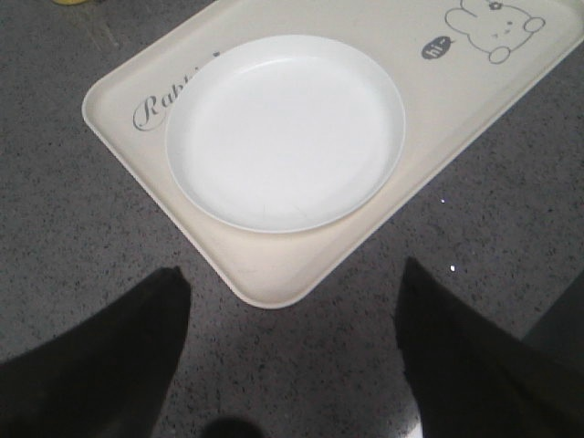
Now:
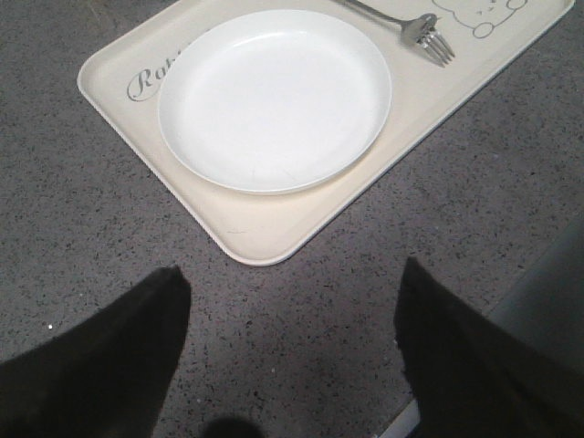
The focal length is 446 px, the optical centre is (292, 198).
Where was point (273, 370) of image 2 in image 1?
[287, 419]
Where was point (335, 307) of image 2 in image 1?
[349, 352]
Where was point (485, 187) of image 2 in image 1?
[502, 225]
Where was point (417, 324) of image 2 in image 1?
on the gripper
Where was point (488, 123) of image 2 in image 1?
[504, 156]
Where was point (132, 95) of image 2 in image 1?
[138, 124]
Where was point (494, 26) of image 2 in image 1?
[510, 50]
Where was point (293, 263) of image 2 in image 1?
[306, 304]
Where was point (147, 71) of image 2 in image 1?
[153, 98]
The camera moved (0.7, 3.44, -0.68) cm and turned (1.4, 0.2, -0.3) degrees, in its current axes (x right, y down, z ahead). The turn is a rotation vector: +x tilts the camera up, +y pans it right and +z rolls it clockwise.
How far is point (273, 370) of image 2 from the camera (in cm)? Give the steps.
Match in image 1: (287, 419)
Lens distortion: small
Corrected for the turn = (287, 419) rotated by (-1.4, -0.2, 0.3) degrees = (284, 433)
Shift in y = 433 - 370 = 63 px
Pixels from centre = 433 - 198 = 235 px
Depth = (focal length * move down - pixels from centre * move ahead) / shift = (446 * 3.44 - 235 * (-0.68)) / 63 = (1534.24 - (-159.8)) / 63 = 1694.04 / 63 = 26.9 cm
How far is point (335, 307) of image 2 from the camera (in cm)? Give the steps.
Match in image 1: (349, 352)
Lens distortion: small
Corrected for the turn = (349, 352) rotated by (-1.4, -0.2, 0.3) degrees = (347, 365)
Shift in y = 365 - 307 = 58 px
Pixels from centre = 365 - 198 = 167 px
Depth = (focal length * move down - pixels from centre * move ahead) / shift = (446 * 3.44 - 167 * (-0.68)) / 58 = (1534.24 - (-113.56)) / 58 = 1647.8 / 58 = 28.4 cm
